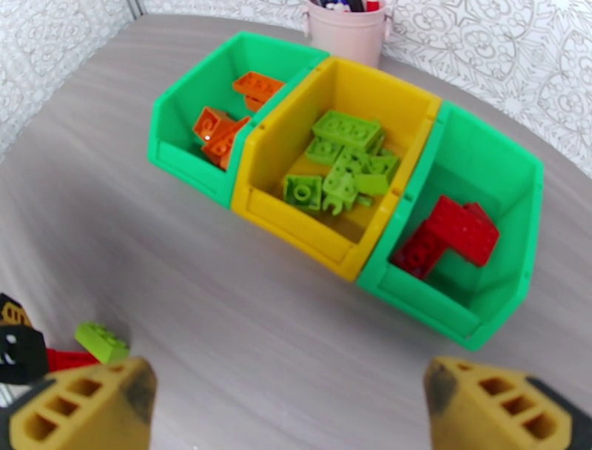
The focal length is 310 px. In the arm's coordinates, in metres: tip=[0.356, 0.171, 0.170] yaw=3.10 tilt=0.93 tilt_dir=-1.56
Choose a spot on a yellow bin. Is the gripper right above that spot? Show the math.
Yellow bin: pixel (288, 223)
Where the gripper would land: (310, 372)
Error right in the picture ≈ -0.013 m
Error up in the picture ≈ 0.114 m
Picture right, in the arm's axes = (cos(yaw), sin(yaw)) = (cos(3.10), sin(3.10)) = (-0.999, 0.042)
Picture up, in the arm's axes = (-sin(yaw), cos(yaw)) = (-0.042, -0.999)
Move = error right · picture right + error up · picture up = -0.013 · (-0.999, 0.042) + 0.114 · (-0.042, -0.999) = (0.008, -0.114) m
Goal = tip + move = (0.356, 0.171) + (0.008, -0.114) = (0.364, 0.057) m
Length of the move = √(0.008² + (-0.114)²) = 0.114 m
Lined up (within 0.02 m)? 0.114 ≥ 0.02, so no
